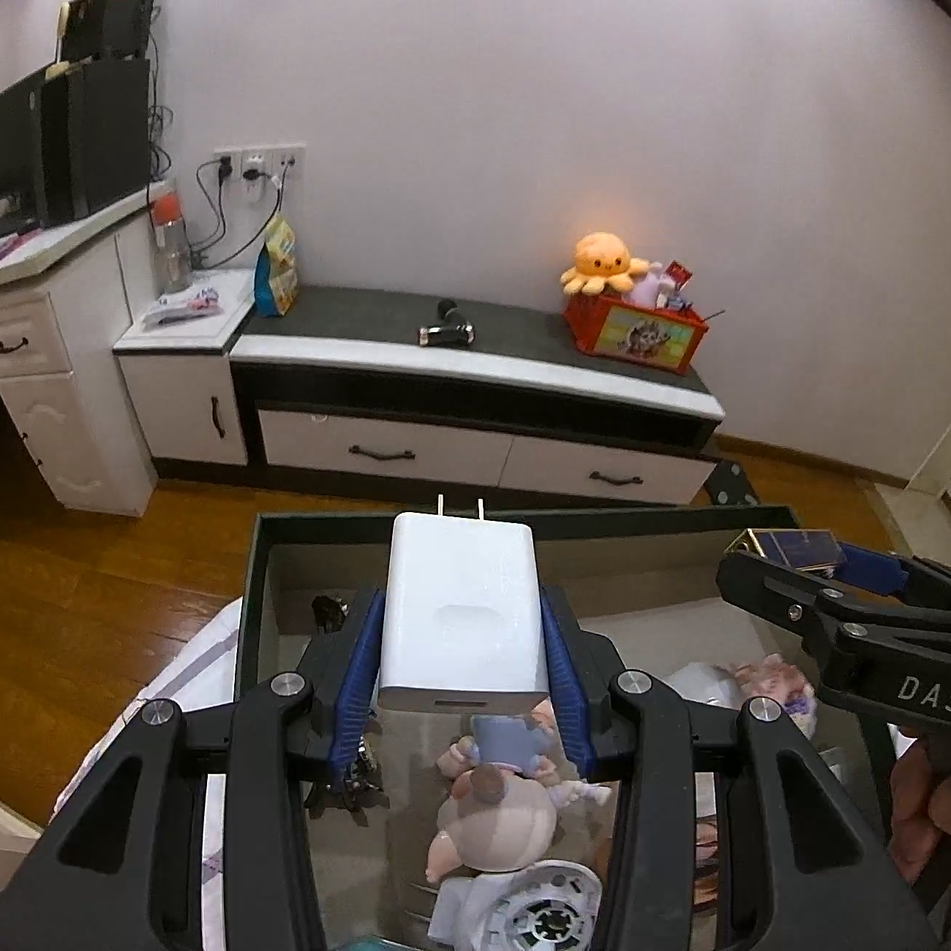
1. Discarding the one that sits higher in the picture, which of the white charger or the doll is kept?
the doll
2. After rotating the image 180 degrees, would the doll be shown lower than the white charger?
no
